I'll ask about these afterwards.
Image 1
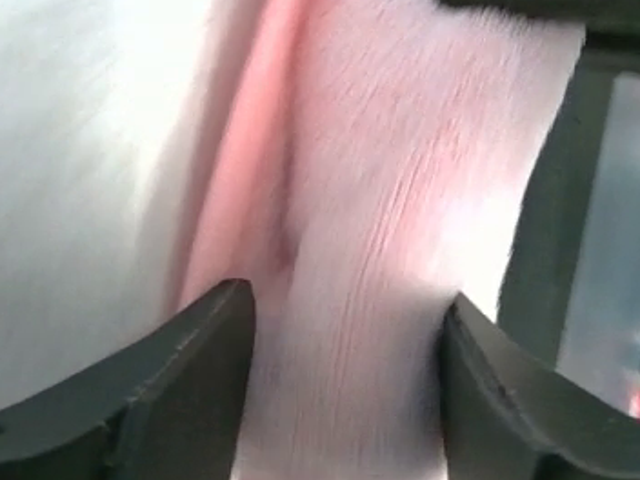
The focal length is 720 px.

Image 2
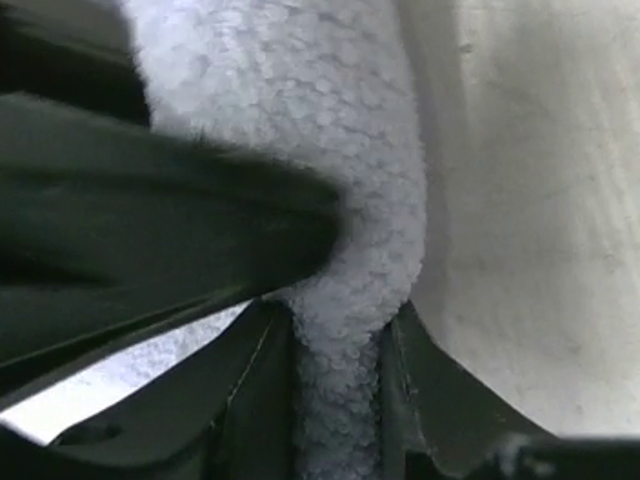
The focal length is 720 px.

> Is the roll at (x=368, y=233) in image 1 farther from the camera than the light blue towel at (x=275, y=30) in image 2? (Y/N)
Y
